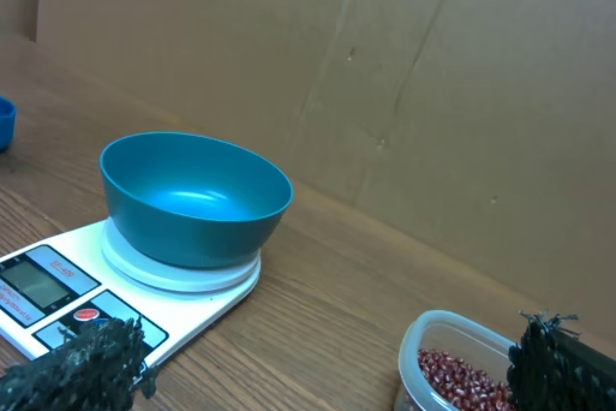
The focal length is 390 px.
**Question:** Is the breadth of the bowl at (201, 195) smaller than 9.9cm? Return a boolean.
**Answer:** false

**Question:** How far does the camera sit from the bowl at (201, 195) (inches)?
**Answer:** 16.6in

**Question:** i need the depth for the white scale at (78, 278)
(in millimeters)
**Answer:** 300mm

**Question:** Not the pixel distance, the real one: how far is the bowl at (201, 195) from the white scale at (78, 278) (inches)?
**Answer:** 5.8in

